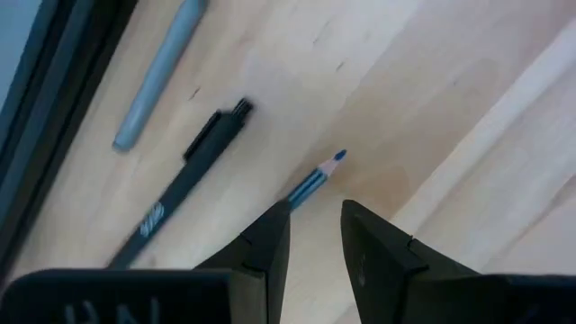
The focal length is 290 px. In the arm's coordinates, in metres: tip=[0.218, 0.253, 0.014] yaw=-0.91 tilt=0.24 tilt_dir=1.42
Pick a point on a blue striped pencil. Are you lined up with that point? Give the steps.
Blue striped pencil: pixel (317, 176)
Going straight down, the gripper lands at: (321, 198)
Gap right in the picture ≈ -0.001 m
Gap up in the picture ≈ 0.011 m
Picture right, in the arm's axes = (cos(yaw), sin(yaw)) = (cos(-0.91), sin(-0.91)) = (0.614, -0.790)
Picture up, in the arm's axes = (-sin(yaw), cos(yaw)) = (0.790, 0.614)
Move = gap right × picture right + gap up × picture up = -0.001 × (0.614, -0.790) + 0.011 × (0.790, 0.614) = (0.008, 0.008) m
Goal = tip + move = (0.218, 0.253) + (0.008, 0.008) = (0.226, 0.261) m
Distance to move = √(0.008² + 0.008²) = 0.011 m
Lined up (within 0.02 m)? 0.011 < 0.02, so yes
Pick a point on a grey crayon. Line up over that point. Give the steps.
Grey crayon: pixel (162, 73)
Going straight down, the gripper lands at: (321, 198)
Gap right in the picture ≈ -0.069 m
Gap up in the picture ≈ 0.055 m
Picture right, in the arm's axes = (cos(yaw), sin(yaw)) = (cos(-0.91), sin(-0.91)) = (0.614, -0.790)
Picture up, in the arm's axes = (-sin(yaw), cos(yaw)) = (0.790, 0.614)
Move = gap right × picture right + gap up × picture up = -0.069 × (0.614, -0.790) + 0.055 × (0.790, 0.614) = (0.001, 0.088) m
Goal = tip + move = (0.218, 0.253) + (0.001, 0.088) = (0.219, 0.341) m
Distance to move = √(0.001² + 0.088²) = 0.088 m
Already lined up (within 0.02 m)? 0.088 ≥ 0.02, so no
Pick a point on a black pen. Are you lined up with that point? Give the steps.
Black pen: pixel (184, 180)
Going straight down, the gripper lands at: (321, 198)
Gap right in the picture ≈ -0.061 m
Gap up in the picture ≈ 0.007 m
Picture right, in the arm's axes = (cos(yaw), sin(yaw)) = (cos(-0.91), sin(-0.91)) = (0.614, -0.790)
Picture up, in the arm's axes = (-sin(yaw), cos(yaw)) = (0.790, 0.614)
Move = gap right × picture right + gap up × picture up = -0.061 × (0.614, -0.790) + 0.007 × (0.790, 0.614) = (-0.032, 0.052) m
Goal = tip + move = (0.218, 0.253) + (-0.032, 0.052) = (0.186, 0.305) m
Distance to move = √((-0.032)² + 0.052²) = 0.061 m
Lined up (within 0.02 m)? 0.061 ≥ 0.02, so no
